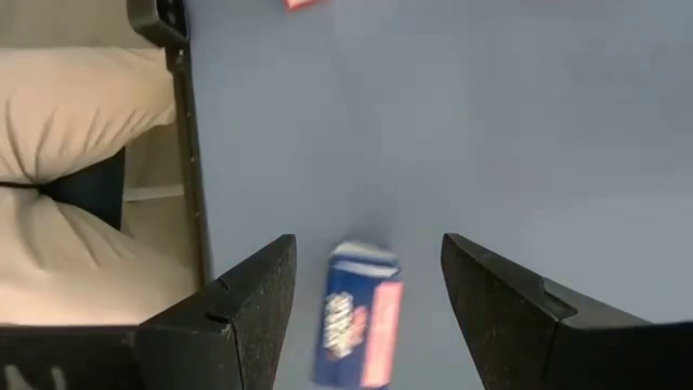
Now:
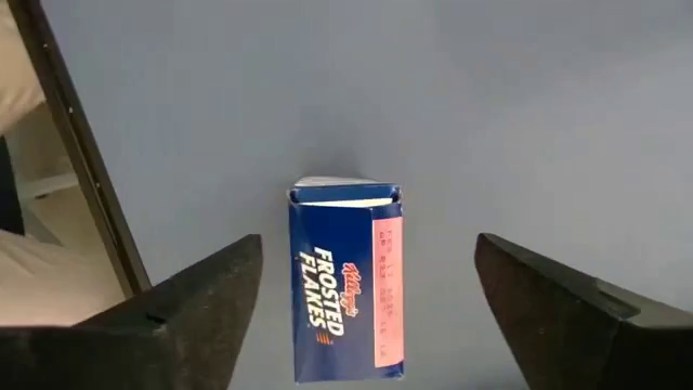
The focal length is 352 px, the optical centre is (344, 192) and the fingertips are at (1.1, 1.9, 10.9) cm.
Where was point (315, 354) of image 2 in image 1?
[327, 366]
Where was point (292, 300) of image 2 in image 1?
[318, 327]
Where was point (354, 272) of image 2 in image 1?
[362, 314]
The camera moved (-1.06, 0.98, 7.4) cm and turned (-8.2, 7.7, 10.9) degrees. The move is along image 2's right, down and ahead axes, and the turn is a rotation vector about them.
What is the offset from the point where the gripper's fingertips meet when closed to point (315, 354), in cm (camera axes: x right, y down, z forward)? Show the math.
Match in image 1: (327, 366)
Lens distortion: small
Without the rotation = (327, 366) rotated by (8.2, -7.7, -10.9) degrees = (309, 313)
Shift in y = 313 - 354 = -41 px
Pixels from centre = 313 - 192 = 121 px
Depth = (focal length * move down - pixels from centre * move ahead) / shift = (352 * 0.98 - 121 * 7.4) / (-41) = (344.96 - 895.4) / (-41) = -550.44 / (-41) = 13.4 cm
Right of the camera = (x - centre x) * depth / focal length = (315 - 344) * 13.4 / 352 = -1.1 cm
Down from the camera = (y - centre y) * depth / focal length = (354 - 192) * 13.4 / 352 = 6.2 cm
From the fingertips = (right, down, depth) - fingertips = (-1.1, 6.2, 13.4) - (1.1, 1.9, 10.9) = (-2.2, 4.3, 2.5) cm
Would closing now pinch that exact spot? no
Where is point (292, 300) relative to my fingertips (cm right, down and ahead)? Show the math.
Match in image 1: (318, 327)
Lens distortion: small, but the parallax is too slight for a reliable depth
Depth ≈ 13.5 cm
Right of the camera = (x - centre x) * depth / focal length = (292 - 344) * 13.5 / 352 = -2.0 cm
Down from the camera = (y - centre y) * depth / focal length = (300 - 192) * 13.5 / 352 = 4.1 cm
From the fingertips = (right, down, depth) - fingertips = (-2.0, 4.1, 13.5) - (1.1, 1.9, 10.9) = (-3.1, 2.2, 2.6) cm
Would closing now pinch that exact spot? no
